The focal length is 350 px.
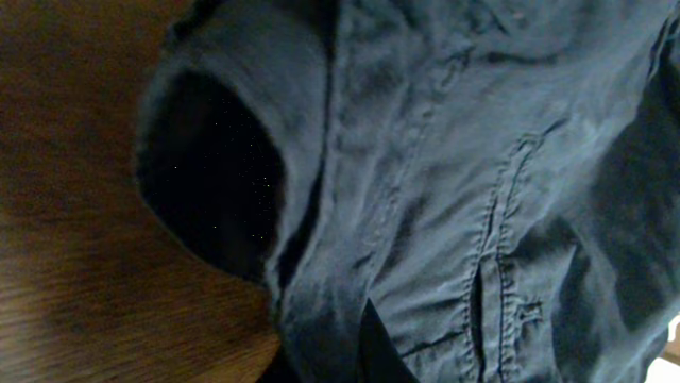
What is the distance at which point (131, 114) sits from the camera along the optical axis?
6.9 cm

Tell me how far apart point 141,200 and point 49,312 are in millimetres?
27

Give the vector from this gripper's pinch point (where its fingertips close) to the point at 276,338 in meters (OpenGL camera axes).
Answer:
(-0.018, -0.009, -0.005)

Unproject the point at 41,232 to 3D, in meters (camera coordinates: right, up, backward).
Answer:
(-0.056, -0.007, -0.064)

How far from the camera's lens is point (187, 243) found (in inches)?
3.12

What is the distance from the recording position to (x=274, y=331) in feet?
0.33

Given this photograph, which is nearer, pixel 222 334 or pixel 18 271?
pixel 18 271

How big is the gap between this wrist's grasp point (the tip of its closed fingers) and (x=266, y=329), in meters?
0.02

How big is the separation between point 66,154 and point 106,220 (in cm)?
1.5

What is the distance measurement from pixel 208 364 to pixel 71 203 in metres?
0.05

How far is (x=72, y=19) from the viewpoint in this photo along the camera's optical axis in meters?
0.06

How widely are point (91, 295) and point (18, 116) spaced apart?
36mm

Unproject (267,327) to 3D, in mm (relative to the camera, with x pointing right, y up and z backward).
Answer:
(-21, -38, -98)

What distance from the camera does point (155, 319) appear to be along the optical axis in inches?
3.11

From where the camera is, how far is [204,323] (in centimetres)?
8.6

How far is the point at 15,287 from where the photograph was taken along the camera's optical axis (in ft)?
0.21

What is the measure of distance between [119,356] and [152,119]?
5.3 centimetres

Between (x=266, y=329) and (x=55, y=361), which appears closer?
(x=55, y=361)

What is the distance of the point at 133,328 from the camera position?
76 millimetres

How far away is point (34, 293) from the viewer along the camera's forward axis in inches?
2.55

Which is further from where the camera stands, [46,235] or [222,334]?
[222,334]

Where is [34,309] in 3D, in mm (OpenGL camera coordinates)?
(-58, -22, -65)
